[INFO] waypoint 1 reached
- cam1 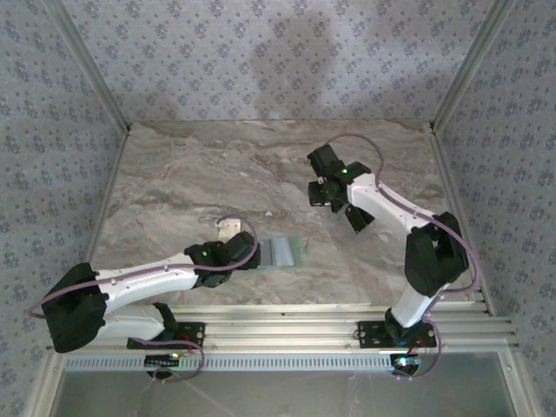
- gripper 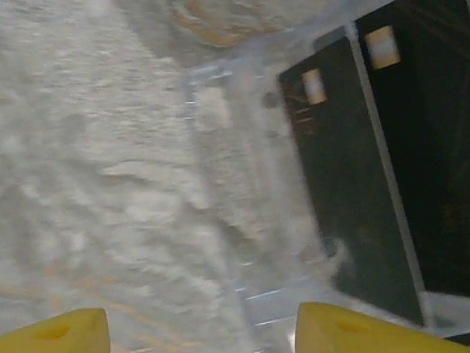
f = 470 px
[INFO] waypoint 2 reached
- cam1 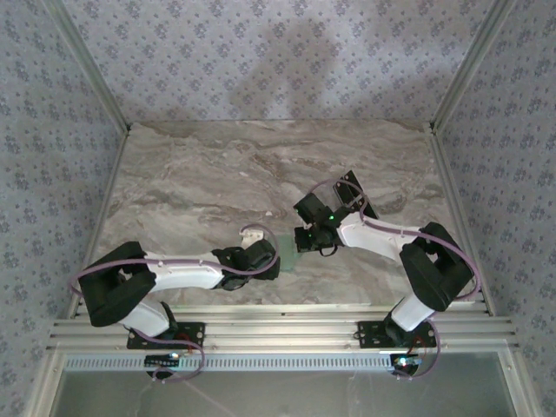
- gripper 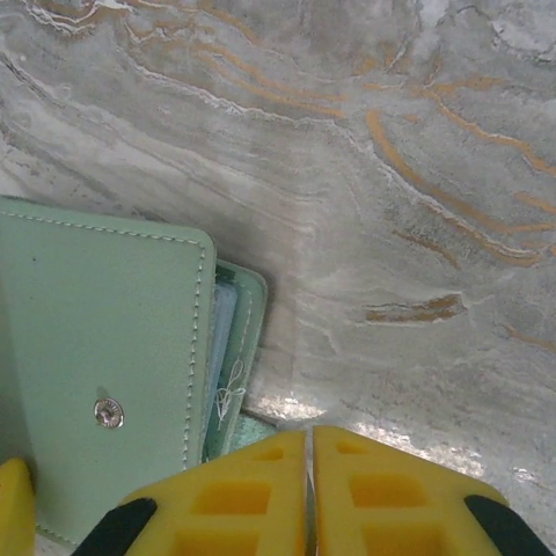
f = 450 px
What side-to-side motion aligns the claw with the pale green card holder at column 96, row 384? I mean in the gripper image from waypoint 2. 5.5 cm to the left.
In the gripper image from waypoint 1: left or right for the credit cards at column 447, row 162 Right.
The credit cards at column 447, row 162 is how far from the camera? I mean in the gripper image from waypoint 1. 12.8 cm.
